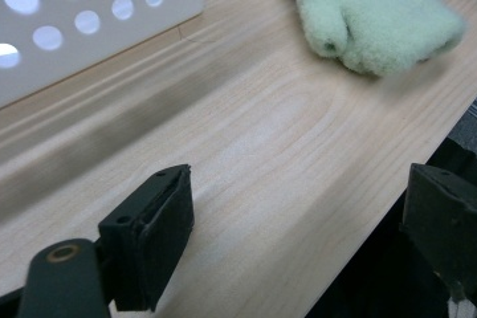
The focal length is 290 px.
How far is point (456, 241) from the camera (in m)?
0.072
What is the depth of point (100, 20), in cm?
11.3
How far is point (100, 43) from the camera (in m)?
0.120
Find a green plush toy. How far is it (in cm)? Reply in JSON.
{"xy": [383, 35], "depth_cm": 13.5}
